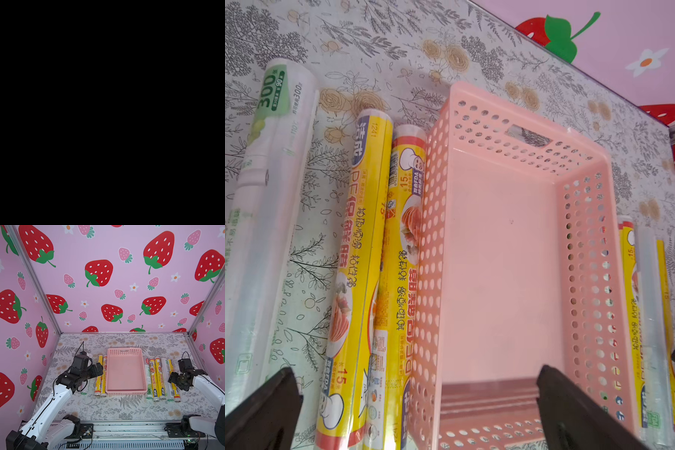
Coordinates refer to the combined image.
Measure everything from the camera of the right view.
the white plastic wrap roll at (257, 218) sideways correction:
Left 128 mm
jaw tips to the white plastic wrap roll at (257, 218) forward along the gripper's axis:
117 mm
